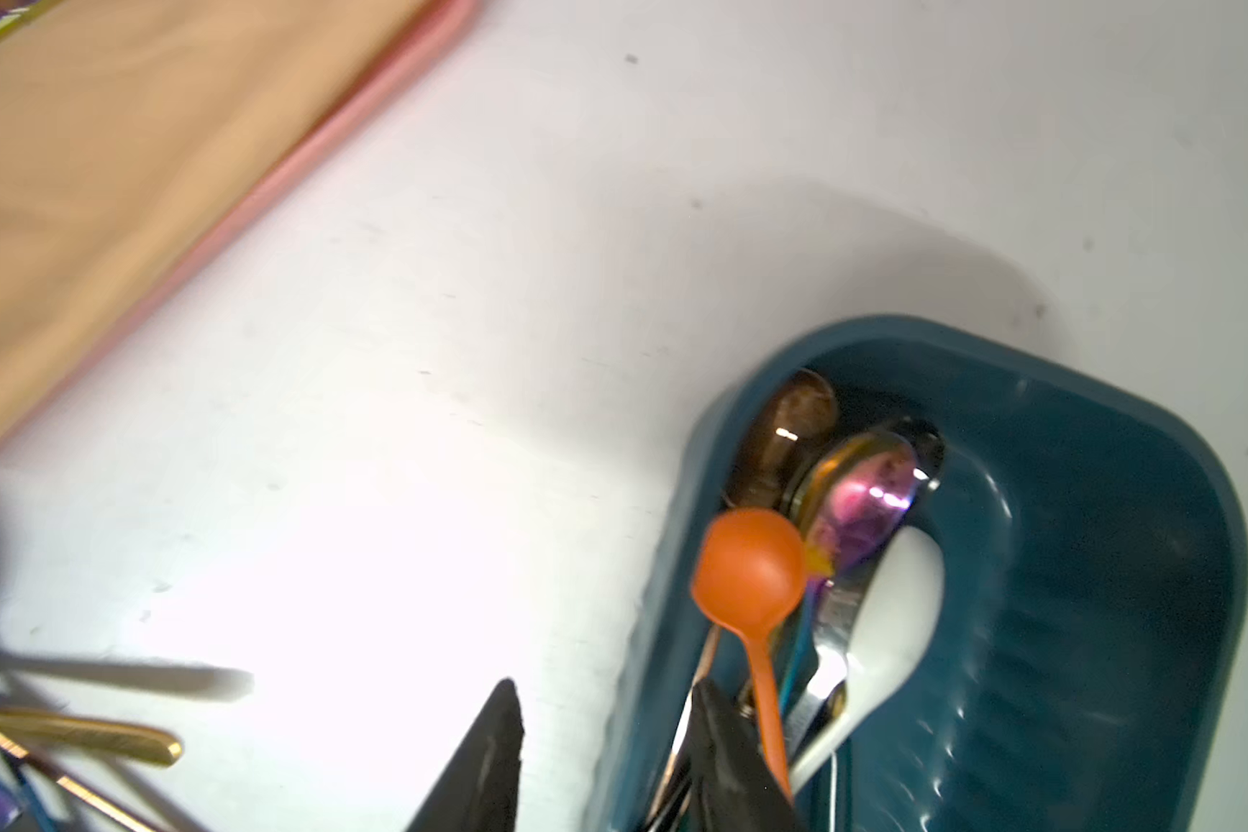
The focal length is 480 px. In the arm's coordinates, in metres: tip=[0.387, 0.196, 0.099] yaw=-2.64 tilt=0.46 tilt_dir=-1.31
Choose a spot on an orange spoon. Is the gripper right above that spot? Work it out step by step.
Orange spoon: pixel (749, 568)
Where the gripper would land: (570, 573)
Gap right in the picture ≈ 0.055 m
Gap up in the picture ≈ 0.010 m
Picture right, in the arm's axes = (cos(yaw), sin(yaw)) = (cos(-2.64), sin(-2.64)) = (-0.877, -0.481)
Picture up, in the arm's axes = (-sin(yaw), cos(yaw)) = (0.481, -0.877)
Move = gap right × picture right + gap up × picture up = 0.055 × (-0.877, -0.481) + 0.010 × (0.481, -0.877) = (-0.043, -0.035) m
Goal = tip + move = (0.387, 0.196) + (-0.043, -0.035) = (0.344, 0.161) m
Distance to move = √((-0.043)² + (-0.035)²) = 0.055 m
Lined up (within 0.02 m)? 0.055 ≥ 0.02, so no
